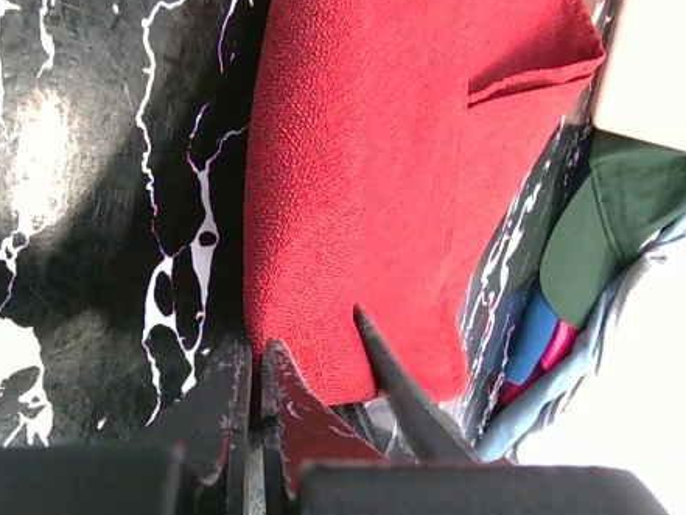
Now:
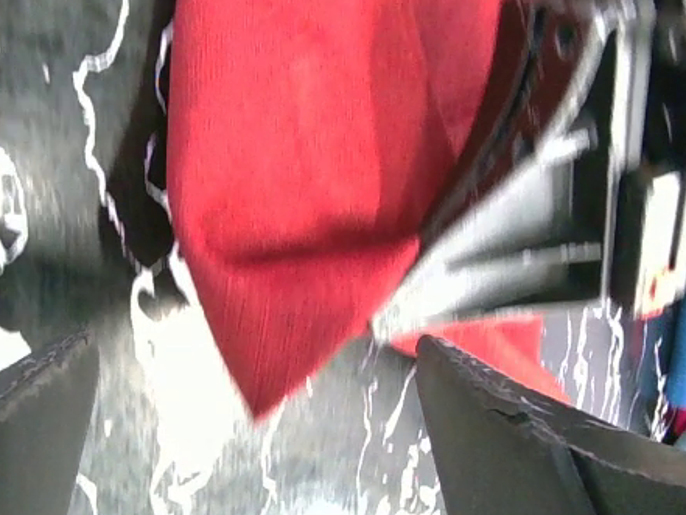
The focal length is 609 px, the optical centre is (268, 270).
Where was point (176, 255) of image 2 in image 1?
[198, 238]
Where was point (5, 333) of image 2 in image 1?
[17, 327]
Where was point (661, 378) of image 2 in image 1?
[506, 358]
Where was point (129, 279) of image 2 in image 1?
[152, 265]
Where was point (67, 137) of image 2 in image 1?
[123, 90]
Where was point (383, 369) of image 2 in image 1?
hidden
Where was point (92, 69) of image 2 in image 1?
[162, 10]
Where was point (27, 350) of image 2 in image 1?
[36, 343]
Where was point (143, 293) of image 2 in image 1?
[161, 279]
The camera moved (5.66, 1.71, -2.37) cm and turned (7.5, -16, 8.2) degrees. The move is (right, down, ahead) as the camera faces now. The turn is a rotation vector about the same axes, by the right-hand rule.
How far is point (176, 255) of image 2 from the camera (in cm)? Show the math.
Match in image 1: (198, 238)
Lens distortion: small
With the camera's turn undone = (198, 238) rotated by (-7.5, 16, -8.2) degrees = (371, 316)
Parallax in x = 371 - 176 = 195 px
Pixels from centre = 371 - 268 = 103 px
Depth = (focal length · move right - pixels from centre · move ahead) / parallax = (609 · 5.66 - 103 · (-2.37)) / 195 = (3446.94 - (-244.11)) / 195 = 3691.05 / 195 = 18.9 cm
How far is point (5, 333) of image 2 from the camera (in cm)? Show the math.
Match in image 1: (17, 327)
Lens distortion: small
With the camera's turn undone = (17, 327) rotated by (-7.5, 16, -8.2) degrees = (211, 424)
Parallax in x = 211 - 5 = 206 px
Pixels from centre = 211 - 268 = -57 px
Depth = (focal length · move right - pixels from centre · move ahead) / parallax = (609 · 5.66 - (-57) · (-2.37)) / 206 = (3446.94 - 135.09) / 206 = 3311.85 / 206 = 16.1 cm
